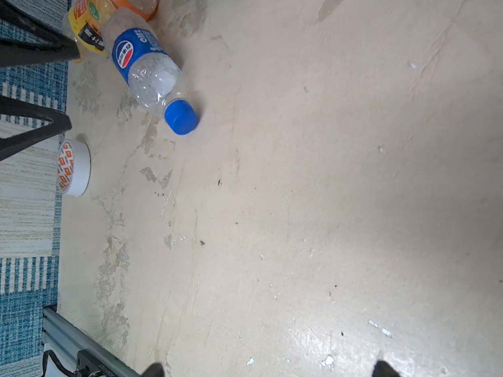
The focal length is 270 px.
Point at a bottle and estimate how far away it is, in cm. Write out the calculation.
Pixel: (147, 67)
Endpoints: (113, 14), (188, 132)
Span in the image = sqrt((188 - 113)**2 + (132 - 14)**2) = 140 px
Real span ~ 15.2 cm
Distance from the camera = focal length * real span / span in the image = 270 * 15.2 / 140 = 29.3 cm
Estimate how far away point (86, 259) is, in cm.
47.5
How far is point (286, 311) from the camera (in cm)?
23.3
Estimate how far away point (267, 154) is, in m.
0.247
